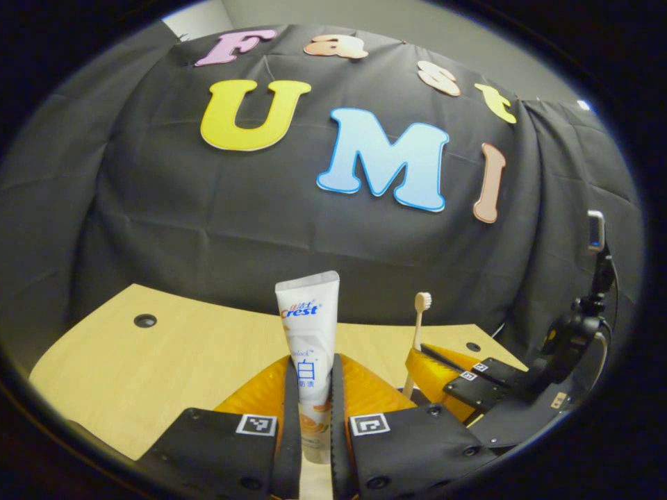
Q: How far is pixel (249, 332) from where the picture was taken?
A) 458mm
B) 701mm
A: A
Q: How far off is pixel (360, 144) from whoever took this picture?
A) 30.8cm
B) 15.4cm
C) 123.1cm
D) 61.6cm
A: D
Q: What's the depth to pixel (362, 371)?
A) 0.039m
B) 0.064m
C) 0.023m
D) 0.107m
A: D
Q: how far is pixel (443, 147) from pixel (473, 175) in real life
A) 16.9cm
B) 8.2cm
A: A
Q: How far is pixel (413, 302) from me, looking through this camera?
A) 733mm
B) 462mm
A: A
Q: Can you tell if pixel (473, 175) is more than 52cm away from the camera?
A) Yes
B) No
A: A
